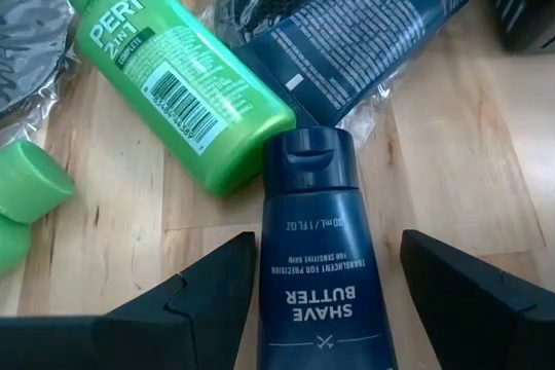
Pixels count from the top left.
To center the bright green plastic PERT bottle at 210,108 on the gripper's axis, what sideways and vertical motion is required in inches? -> 1.5 inches left; 1.7 inches up
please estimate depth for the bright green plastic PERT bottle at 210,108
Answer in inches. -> 4.0 inches
